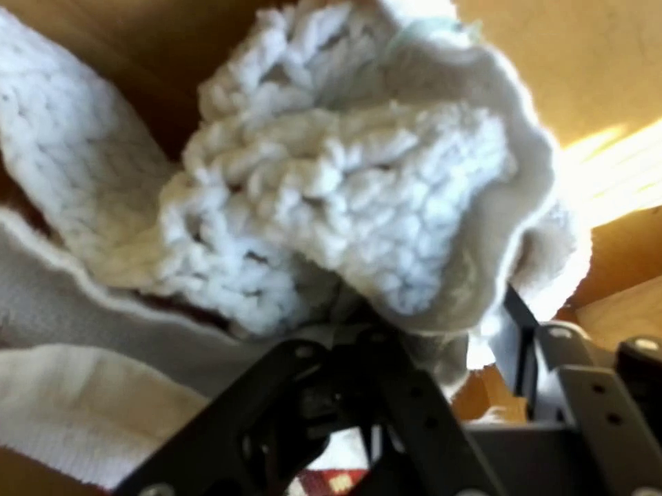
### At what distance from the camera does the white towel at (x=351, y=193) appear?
109 mm.

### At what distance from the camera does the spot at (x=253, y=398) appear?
102 mm.

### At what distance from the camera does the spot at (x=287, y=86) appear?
119 mm.

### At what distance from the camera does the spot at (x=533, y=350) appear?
126 mm.

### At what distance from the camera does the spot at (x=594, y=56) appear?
140 mm.

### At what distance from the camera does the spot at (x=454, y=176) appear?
109 mm.

